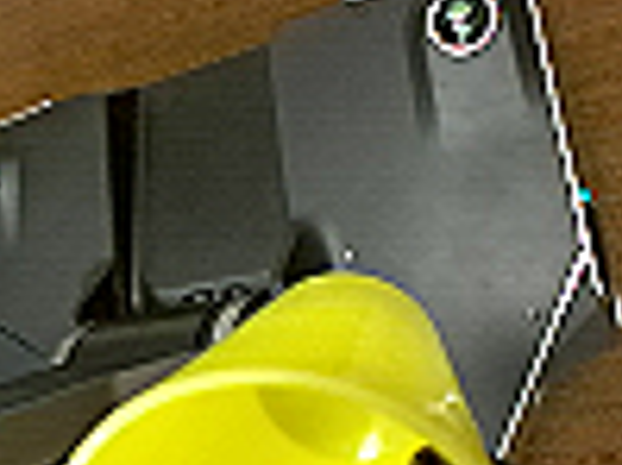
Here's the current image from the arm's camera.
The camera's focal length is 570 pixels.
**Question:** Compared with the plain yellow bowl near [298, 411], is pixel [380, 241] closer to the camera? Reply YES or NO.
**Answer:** NO.

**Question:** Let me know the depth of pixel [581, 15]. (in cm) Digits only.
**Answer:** 62.6

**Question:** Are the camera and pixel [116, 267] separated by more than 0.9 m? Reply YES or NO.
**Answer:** NO.

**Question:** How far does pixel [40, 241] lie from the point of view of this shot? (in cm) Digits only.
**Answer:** 61.4

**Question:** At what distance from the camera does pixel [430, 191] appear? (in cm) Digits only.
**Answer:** 43.4

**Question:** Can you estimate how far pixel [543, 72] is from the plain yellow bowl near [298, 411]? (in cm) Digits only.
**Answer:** 34.4

